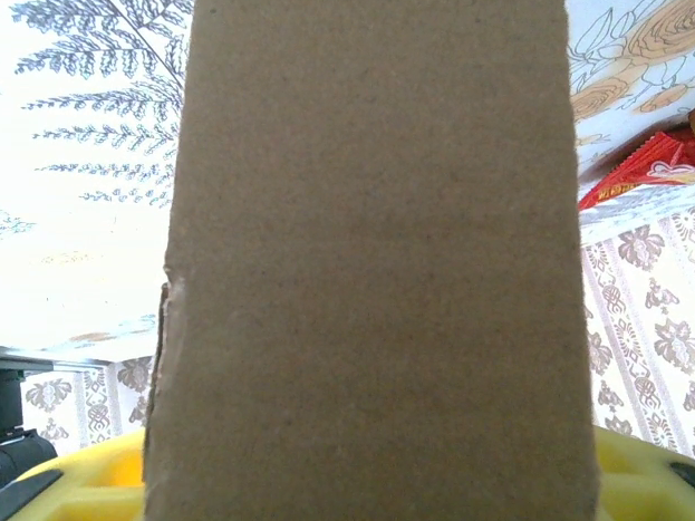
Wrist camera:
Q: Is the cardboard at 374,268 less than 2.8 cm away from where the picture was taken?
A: No
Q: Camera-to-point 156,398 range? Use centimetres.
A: 5.2 cm
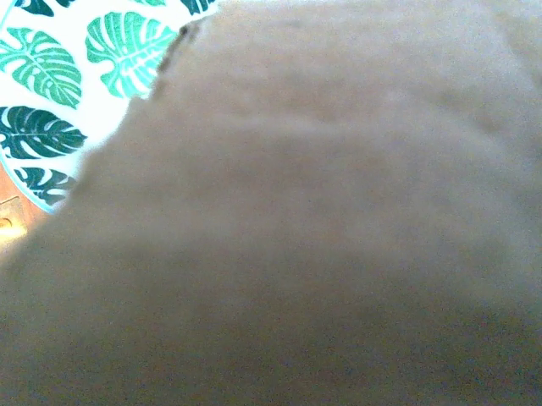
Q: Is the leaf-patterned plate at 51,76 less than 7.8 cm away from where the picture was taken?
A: No
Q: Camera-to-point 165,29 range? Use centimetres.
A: 16.1 cm
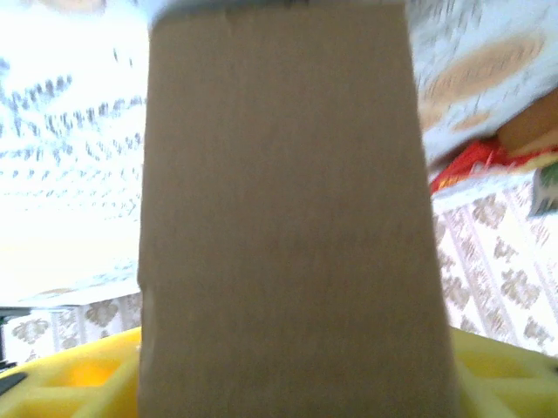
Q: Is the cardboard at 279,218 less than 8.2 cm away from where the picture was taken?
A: Yes
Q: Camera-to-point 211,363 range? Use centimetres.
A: 5.4 cm
